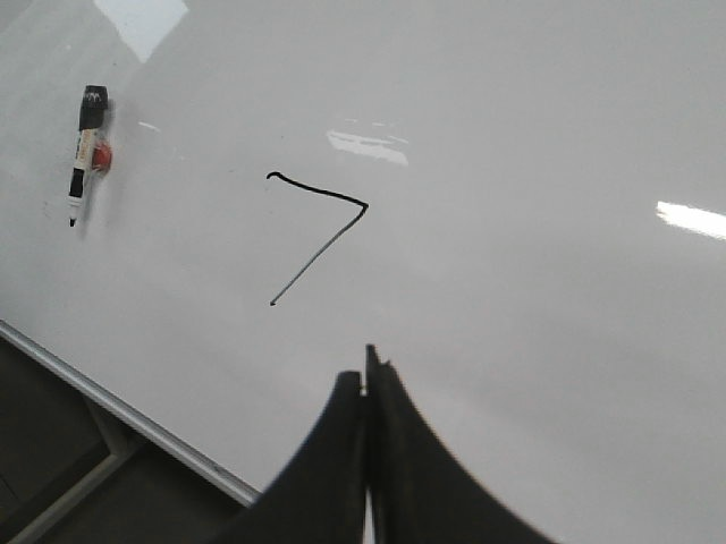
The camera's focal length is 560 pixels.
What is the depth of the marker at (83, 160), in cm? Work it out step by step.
Physical span ≈ 14.9 cm
Endpoints: (70, 225), (98, 87)
Span in pixels = √((98 − 70)² + (225 − 87)²) = 141 px
Depth = focal length × physical span ÷ span in pixels = 560 × 14.9 ÷ 141 = 59.2 cm
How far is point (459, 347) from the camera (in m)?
0.38
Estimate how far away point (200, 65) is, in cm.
50.1
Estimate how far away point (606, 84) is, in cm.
33.7
